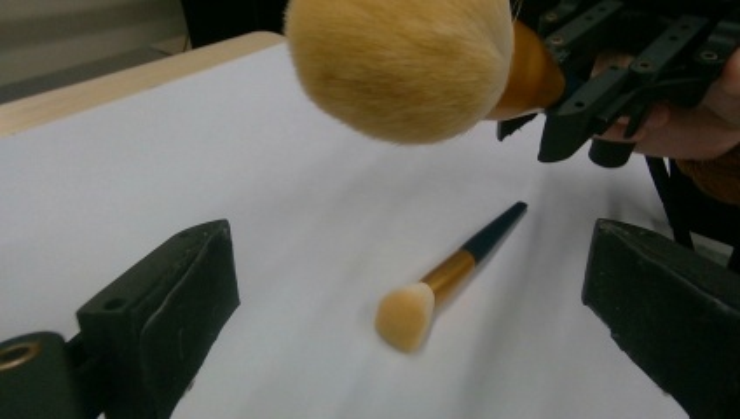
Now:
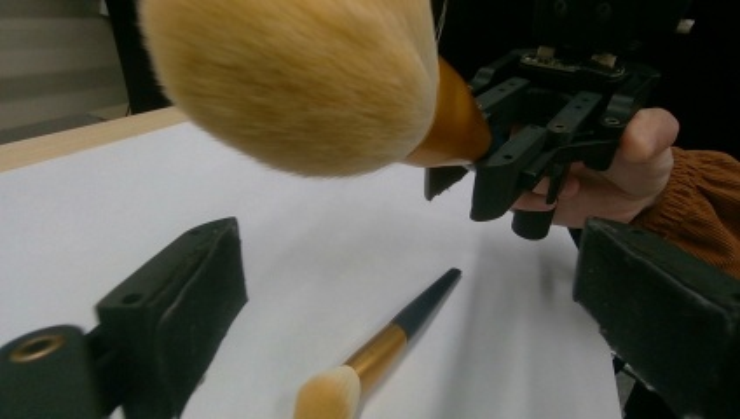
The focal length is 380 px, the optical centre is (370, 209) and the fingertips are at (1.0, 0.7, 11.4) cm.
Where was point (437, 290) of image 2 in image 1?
[502, 223]
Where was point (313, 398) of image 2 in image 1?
[393, 308]
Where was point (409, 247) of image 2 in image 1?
[475, 179]
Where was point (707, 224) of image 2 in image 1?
out of view
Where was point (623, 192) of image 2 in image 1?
[722, 121]
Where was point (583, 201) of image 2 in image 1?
[673, 130]
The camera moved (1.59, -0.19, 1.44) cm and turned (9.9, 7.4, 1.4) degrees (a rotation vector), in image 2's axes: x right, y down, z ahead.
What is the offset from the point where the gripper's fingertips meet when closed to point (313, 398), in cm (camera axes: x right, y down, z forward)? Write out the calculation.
In image 1: (393, 308)
Lens distortion: small
Without the rotation = (393, 308) rotated by (-9.9, -7.4, -1.4) degrees = (347, 382)
Disparity in x = 347 - 313 = 34 px
Pixels from centre = 347 - 370 = -23 px
Depth = (focal length * move right - pixels from centre * move ahead) / disparity = (380 * 1.59 - (-23) * 1.44) / 34 = (604.2 - (-33.12)) / 34 = 637.32 / 34 = 18.7 cm
Right of the camera = (x - centre x) * depth / focal length = (313 - 370) * 18.7 / 380 = -2.8 cm
Down from the camera = (y - centre y) * depth / focal length = (398 - 209) * 18.7 / 380 = 9.3 cm
Offset = (right, down, depth) - fingertips = (-2.8, 9.3, 18.7) - (1.0, 0.7, 11.4) = (-3.8, 8.6, 7.3) cm
Is that point where the fingertips would close? no
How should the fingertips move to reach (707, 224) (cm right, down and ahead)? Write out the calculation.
In image 1: out of view, so can't triangulate
Estimated depth ~ 24.4 cm
Right of the camera ~ 21.9 cm
Down from the camera ~ 0.9 cm
Offset = (right, down, depth) - fingertips = (21.9, 0.9, 24.4) - (1.0, 0.7, 11.4) = (20.9, 0.2, 13.0) cm
Is that point where the fingertips would close? no
